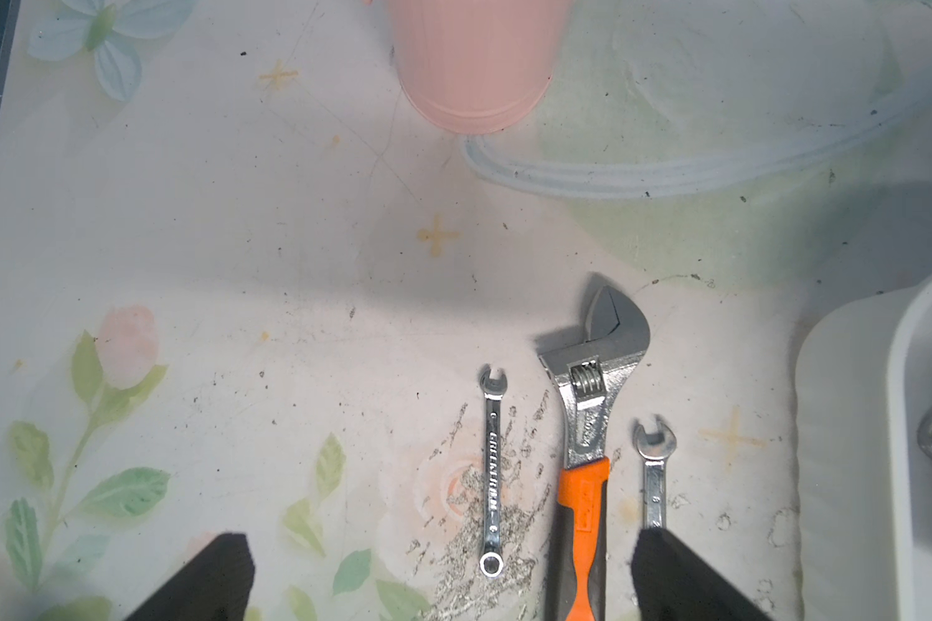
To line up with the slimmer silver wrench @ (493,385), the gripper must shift right.
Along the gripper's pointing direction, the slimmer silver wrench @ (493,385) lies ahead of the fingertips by 12 cm.
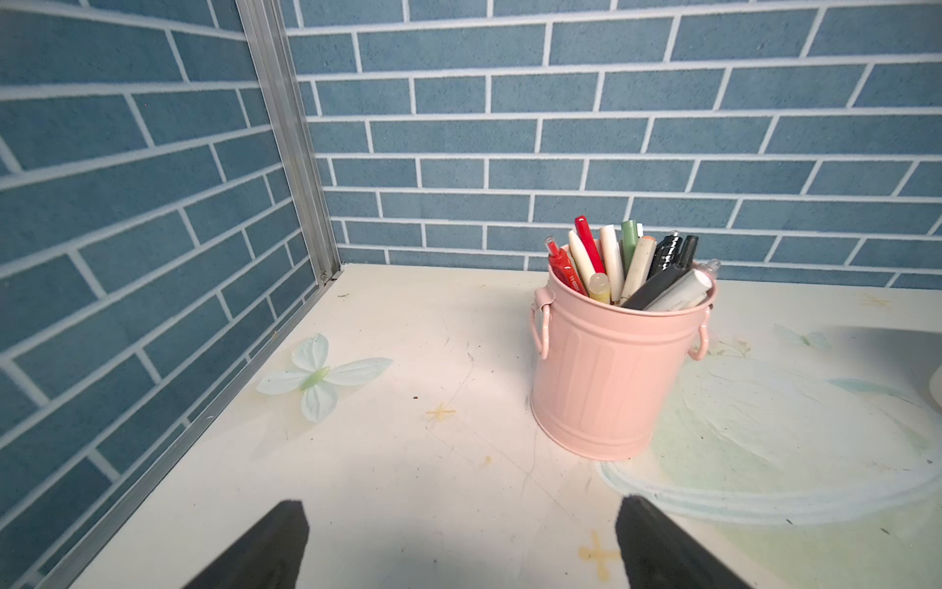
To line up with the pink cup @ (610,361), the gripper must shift right.
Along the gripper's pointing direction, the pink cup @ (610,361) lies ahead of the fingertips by 10 cm.
